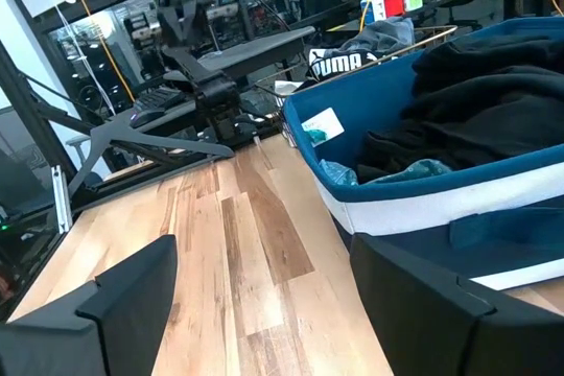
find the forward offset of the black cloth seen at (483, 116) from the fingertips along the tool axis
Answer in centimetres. About 14.5 cm.
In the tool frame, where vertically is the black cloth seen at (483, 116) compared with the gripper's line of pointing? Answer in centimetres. Up 2.0 cm.
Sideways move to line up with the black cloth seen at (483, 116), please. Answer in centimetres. Right 16.4 cm.
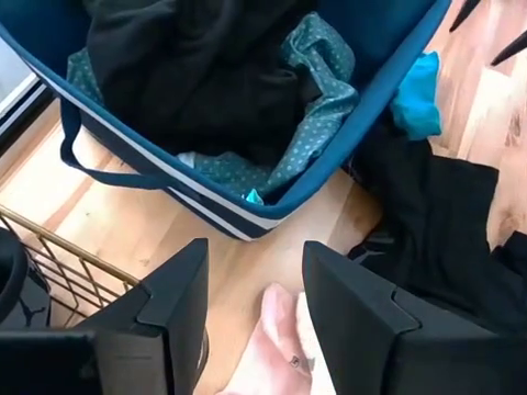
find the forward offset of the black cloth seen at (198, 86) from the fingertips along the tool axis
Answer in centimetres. About 20.7 cm.
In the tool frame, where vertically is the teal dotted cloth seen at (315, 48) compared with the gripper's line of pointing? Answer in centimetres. Up 7.6 cm.
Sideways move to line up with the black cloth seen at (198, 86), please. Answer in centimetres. Left 3.2 cm.
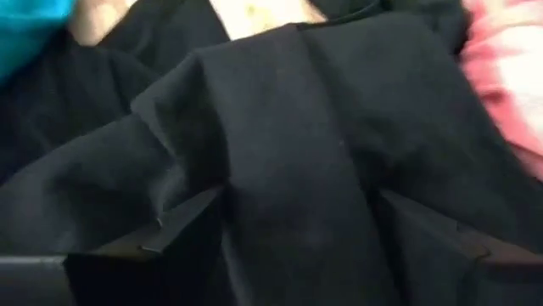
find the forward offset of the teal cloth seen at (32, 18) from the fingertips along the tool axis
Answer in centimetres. About 6.3 cm.
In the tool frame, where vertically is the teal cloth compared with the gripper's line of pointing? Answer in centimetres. Up 7.4 cm.
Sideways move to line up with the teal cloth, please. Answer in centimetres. Left 13.8 cm.
